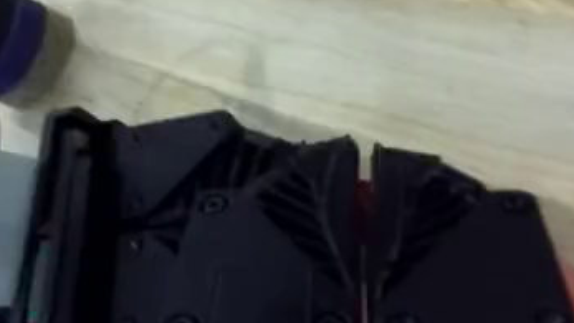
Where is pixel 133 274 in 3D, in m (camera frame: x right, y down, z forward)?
(-0.057, 0.042, 0.242)

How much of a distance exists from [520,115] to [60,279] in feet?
0.687

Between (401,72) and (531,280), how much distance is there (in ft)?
0.729

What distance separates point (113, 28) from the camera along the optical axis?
0.541 m

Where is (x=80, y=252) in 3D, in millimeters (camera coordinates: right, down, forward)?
(-75, 33, 237)

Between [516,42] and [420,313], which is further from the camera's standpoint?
[516,42]

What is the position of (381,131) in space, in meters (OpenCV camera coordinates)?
(0.052, -0.016, 0.332)

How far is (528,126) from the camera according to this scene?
0.912 ft

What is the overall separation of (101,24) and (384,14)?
0.994 feet

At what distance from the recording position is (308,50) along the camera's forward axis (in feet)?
1.263

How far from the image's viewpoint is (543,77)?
0.279 m

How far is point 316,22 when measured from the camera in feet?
1.272

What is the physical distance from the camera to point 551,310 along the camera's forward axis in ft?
0.393

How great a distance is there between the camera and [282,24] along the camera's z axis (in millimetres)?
408

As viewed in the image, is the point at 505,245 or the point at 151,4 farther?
the point at 151,4

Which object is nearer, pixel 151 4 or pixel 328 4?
pixel 328 4

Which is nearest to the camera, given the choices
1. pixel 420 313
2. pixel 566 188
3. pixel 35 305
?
pixel 420 313

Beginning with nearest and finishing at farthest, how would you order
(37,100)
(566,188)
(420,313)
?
1. (420,313)
2. (566,188)
3. (37,100)

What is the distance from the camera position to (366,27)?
0.360 m

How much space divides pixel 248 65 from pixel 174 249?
203 mm

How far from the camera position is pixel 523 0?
297mm

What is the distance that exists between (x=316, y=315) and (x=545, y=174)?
18.4cm
